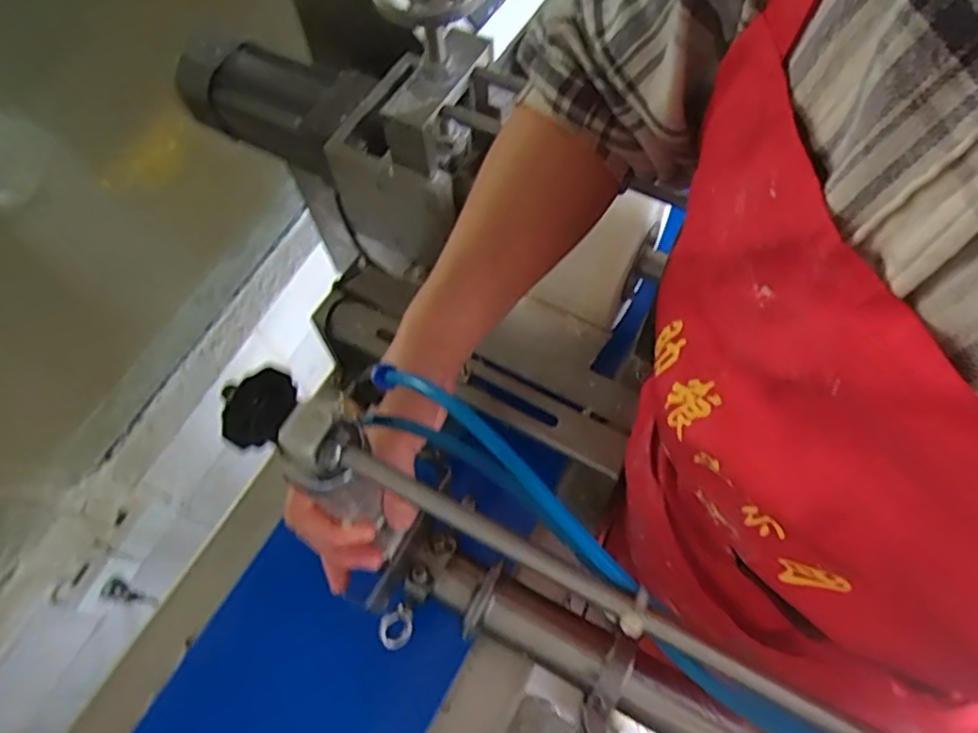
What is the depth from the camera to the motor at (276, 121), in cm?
65.0
